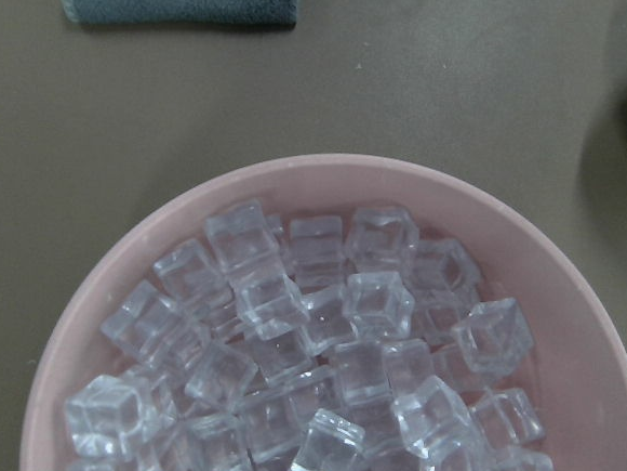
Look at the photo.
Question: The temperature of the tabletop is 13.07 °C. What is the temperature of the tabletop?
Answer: 13.07 °C

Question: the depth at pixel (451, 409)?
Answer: The z-distance from the camera to pixel (451, 409) is 20.6 cm.

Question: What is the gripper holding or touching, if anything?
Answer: The gripper doesn't appear to be holding or touching anything in view.

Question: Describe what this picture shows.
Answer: A pink bowl full of clear, ice-like cubes sits on a grey-brown surface, with the edge of a blue-grey cloth at the top left.

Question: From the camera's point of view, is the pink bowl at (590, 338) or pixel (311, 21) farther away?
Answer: Checking pixel (311, 21) against the pink bowl at (590, 338), the farther from the camera turns out to be pixel (311, 21).

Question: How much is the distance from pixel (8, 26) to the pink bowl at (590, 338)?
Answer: Measured point to point, pixel (8, 26) and the pink bowl at (590, 338) are 31.7 cm apart.

